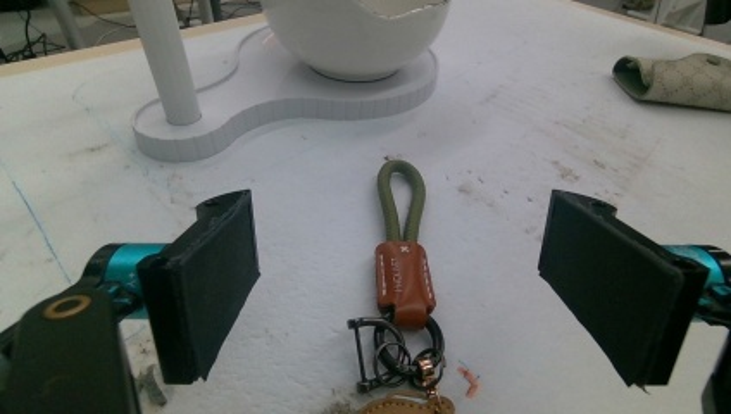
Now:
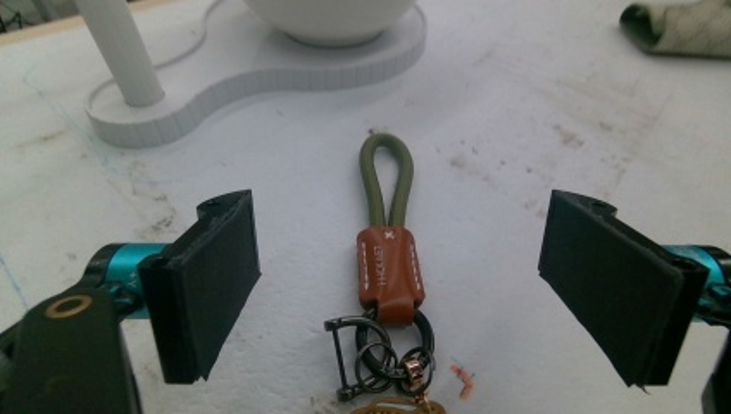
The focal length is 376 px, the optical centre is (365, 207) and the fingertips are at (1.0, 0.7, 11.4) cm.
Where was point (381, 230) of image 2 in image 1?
[397, 244]
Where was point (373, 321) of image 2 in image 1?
[390, 323]
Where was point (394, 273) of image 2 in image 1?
[409, 282]
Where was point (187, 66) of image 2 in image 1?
[221, 92]
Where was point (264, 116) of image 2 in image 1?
[290, 140]
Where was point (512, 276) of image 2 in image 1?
[514, 292]
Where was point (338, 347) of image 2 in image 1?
[359, 344]
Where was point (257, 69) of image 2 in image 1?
[285, 98]
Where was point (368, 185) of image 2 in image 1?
[384, 204]
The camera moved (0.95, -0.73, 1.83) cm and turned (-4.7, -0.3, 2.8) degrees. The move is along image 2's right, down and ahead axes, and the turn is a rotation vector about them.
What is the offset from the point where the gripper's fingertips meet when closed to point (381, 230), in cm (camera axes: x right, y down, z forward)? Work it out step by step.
Same point in image 1: (397, 244)
Lens distortion: small
Corrected for the turn = (397, 244) rotated by (4.7, 0.3, -2.8) degrees = (400, 211)
Parallax in x = 400 - 381 = 19 px
Pixels from centre = 400 - 365 = 35 px
Depth = (focal length × move right - pixels from centre × move ahead) / parallax = (376 × 0.95 - 35 × 1.83) / 19 = (357.2 - 64.05) / 19 = 293.15 / 19 = 15.4 cm
Right of the camera = (x - centre x) × depth / focal length = (381 - 365) × 15.4 / 376 = 0.7 cm
Down from the camera = (y - centre y) × depth / focal length = (230 - 207) × 15.4 / 376 = 0.9 cm
Offset = (right, down, depth) - fingertips = (0.7, 0.9, 15.4) - (1.0, 0.7, 11.4) = (-0.3, 0.2, 4.0) cm
Would closing now pinch that exact spot? no
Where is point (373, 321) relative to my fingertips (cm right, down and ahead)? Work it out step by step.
Same point in image 1: (390, 323)
Lens distortion: small
Corrected for the turn = (390, 323) rotated by (4.7, 0.3, -2.8) degrees = (396, 289)
Parallax in y = 289 - 321 = -32 px
Pixels from centre = 289 - 207 = 82 px
Depth = (focal length × move down - pixels from centre × move ahead) / parallax = (376 × (-0.73) - 82 × 1.83) / (-32) = (-274.48 - 150.06) / (-32) = -424.54 / (-32) = 13.3 cm
Right of the camera = (x - centre x) × depth / focal length = (373 - 365) × 13.3 / 376 = 0.3 cm
Down from the camera = (y - centre y) × depth / focal length = (321 - 207) × 13.3 / 376 = 4.0 cm
Offset = (right, down, depth) - fingertips = (0.3, 4.0, 13.3) - (1.0, 0.7, 11.4) = (-0.7, 3.3, 1.9) cm
Would closing now pinch that exact spot? no
